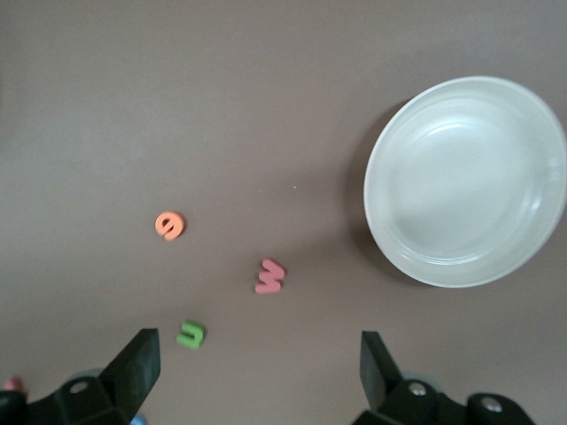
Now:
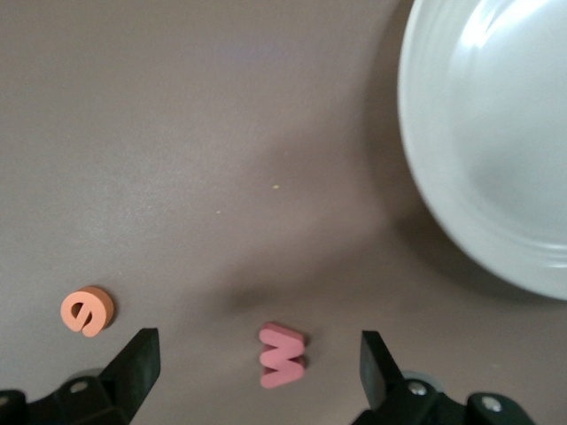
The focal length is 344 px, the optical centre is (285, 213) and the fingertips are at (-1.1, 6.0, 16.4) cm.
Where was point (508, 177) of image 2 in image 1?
[414, 222]
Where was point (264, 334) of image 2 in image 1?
[265, 262]
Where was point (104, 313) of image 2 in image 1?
[179, 229]
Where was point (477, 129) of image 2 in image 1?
[402, 194]
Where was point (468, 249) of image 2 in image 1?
[385, 254]
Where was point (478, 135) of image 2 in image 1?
[402, 197]
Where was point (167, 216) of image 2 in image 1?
[229, 186]
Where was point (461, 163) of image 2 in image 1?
[390, 211]
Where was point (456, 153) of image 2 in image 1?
[389, 204]
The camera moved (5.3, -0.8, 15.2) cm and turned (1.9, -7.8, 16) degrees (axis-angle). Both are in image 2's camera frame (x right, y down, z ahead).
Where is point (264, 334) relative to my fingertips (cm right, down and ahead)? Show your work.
In image 1: (265, 262)
Lens distortion: small
Corrected for the turn = (265, 262) rotated by (-1.9, 7.8, -16) degrees = (327, 271)
Shift in x = 327 − 264 = 63 px
Pixels from centre = 327 − 285 = 42 px
Depth = (focal length × move right − pixels from centre × move ahead) / shift = (344 × 5.3 − 42 × 15.2) / 63 = (1823.2 − 638.4) / 63 = 1184.8 / 63 = 18.8 cm
Right of the camera = (x − centre x) × depth / focal length = (264 − 285) × 18.8 / 344 = -1.1 cm
Down from the camera = (y − centre y) × depth / focal length = (334 − 213) × 18.8 / 344 = 6.6 cm
Offset = (right, down, depth) − fingertips = (-1.1, 6.6, 18.8) − (-1.1, 6.0, 16.4) = (0.0, 0.6, 2.4) cm
Between the fingers? no
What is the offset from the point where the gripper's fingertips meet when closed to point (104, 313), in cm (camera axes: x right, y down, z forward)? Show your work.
In image 1: (179, 229)
Lens distortion: small
Corrected for the turn = (179, 229) rotated by (-1.9, 7.8, -16) degrees = (237, 261)
Shift in x = 237 − 104 = 133 px
Pixels from centre = 237 − 285 = -48 px
Depth = (focal length × move right − pixels from centre × move ahead) / shift = (344 × 5.3 − (-48) × 15.2) / 133 = (1823.2 − (-729.6)) / 133 = 2552.8 / 133 = 19.2 cm
Right of the camera ≈ -10.3 cm
Down from the camera ≈ 5.6 cm
Offset = (right, down, depth) − fingertips = (-10.3, 5.6, 19.2) − (-1.1, 6.0, 16.4) = (-9.2, -0.4, 2.8) cm
Between the fingers? no
